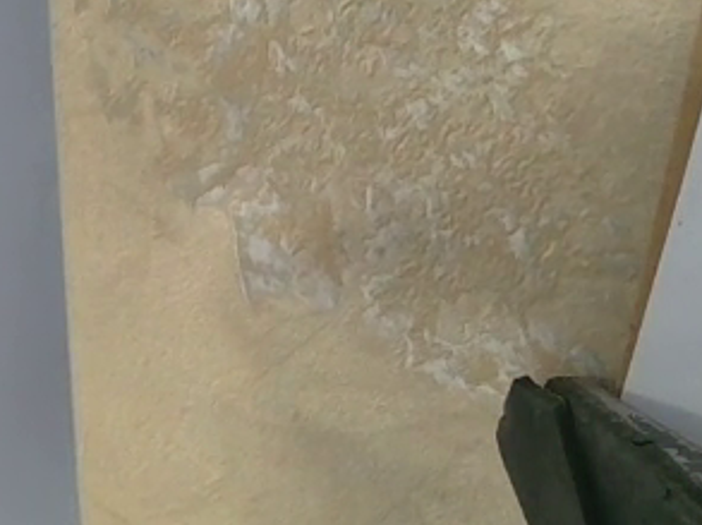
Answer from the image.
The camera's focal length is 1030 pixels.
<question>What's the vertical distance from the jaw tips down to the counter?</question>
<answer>0.032 m</answer>
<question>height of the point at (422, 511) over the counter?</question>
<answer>0.000 m</answer>
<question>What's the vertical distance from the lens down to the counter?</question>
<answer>0.134 m</answer>
